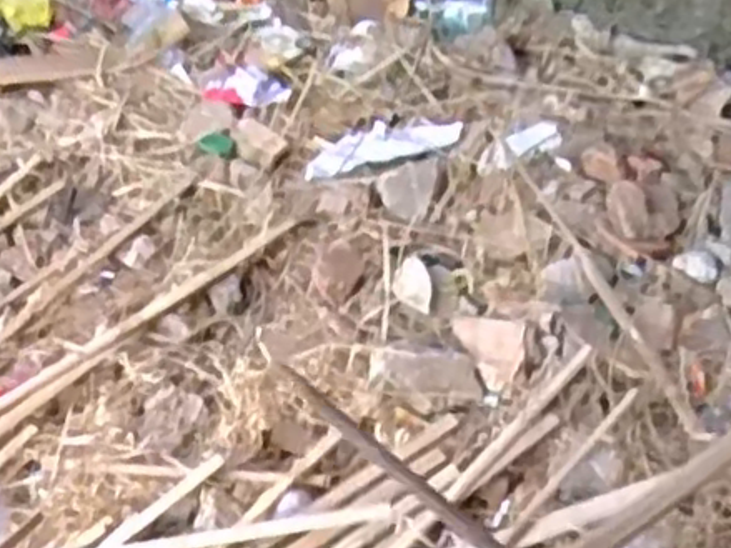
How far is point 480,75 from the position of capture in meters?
1.39

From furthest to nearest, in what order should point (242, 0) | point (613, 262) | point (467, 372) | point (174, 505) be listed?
point (242, 0) → point (613, 262) → point (467, 372) → point (174, 505)

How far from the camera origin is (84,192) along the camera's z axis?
1243 millimetres

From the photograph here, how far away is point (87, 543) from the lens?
0.89 metres

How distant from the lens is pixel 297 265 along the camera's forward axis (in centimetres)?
113.1

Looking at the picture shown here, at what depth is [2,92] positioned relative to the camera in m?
1.40

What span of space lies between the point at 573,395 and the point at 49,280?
0.58 meters

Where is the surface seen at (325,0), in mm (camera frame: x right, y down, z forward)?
(-58, -391, 1523)

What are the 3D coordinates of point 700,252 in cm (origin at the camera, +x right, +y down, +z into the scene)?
(35.2, -2.2, 110.5)

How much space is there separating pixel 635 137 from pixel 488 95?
0.20 metres

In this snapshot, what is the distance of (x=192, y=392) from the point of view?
3.318 feet

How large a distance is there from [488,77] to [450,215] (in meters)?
0.29

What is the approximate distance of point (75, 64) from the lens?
4.721 ft

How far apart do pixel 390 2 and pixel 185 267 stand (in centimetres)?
57.3

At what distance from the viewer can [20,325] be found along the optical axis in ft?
3.58

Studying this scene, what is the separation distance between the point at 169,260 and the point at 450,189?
33.3cm

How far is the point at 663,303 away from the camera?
1069 mm

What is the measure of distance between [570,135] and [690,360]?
13.86 inches

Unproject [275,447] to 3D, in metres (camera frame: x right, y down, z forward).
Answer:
(-0.087, 0.168, 0.990)

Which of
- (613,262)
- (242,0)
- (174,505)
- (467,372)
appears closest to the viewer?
(174,505)

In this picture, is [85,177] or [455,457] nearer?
[455,457]

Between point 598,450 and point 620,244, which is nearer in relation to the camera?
point 598,450

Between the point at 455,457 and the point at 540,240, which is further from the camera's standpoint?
the point at 540,240
